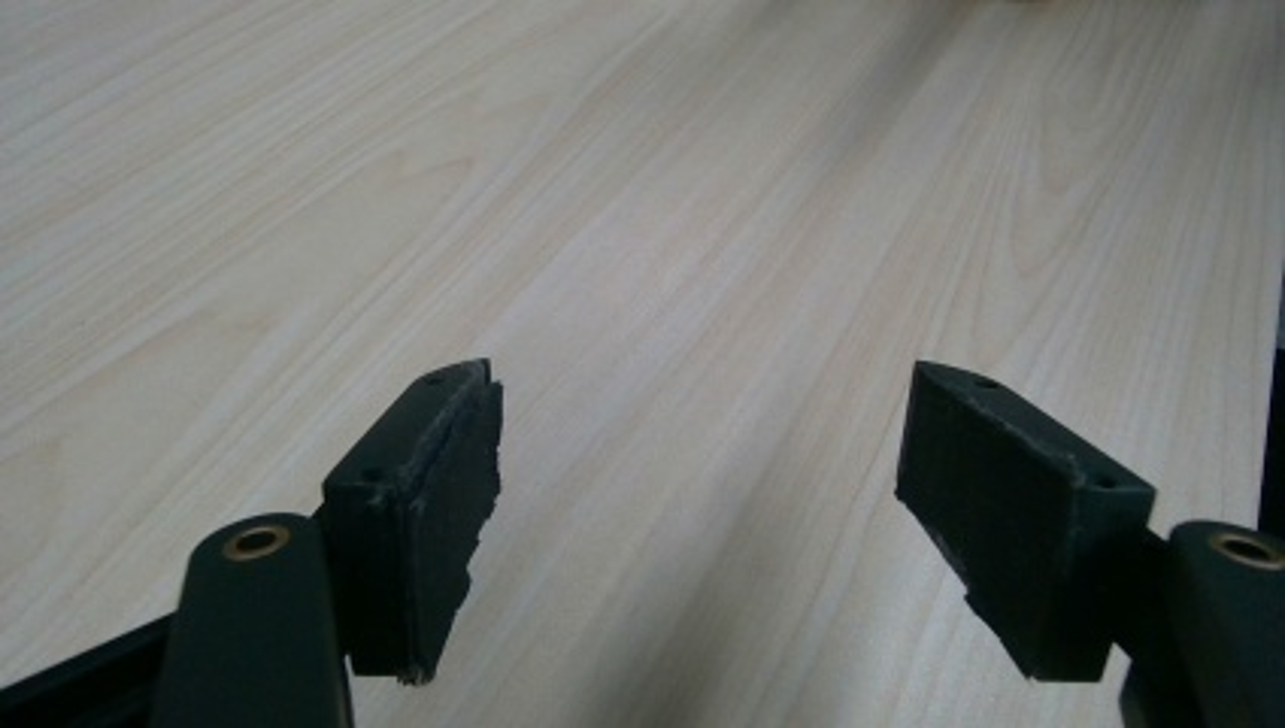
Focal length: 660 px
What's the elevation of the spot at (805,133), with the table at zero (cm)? Roughly 0 cm
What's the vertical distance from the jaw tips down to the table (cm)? Roughly 5 cm
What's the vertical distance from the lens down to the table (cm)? Roughly 15 cm
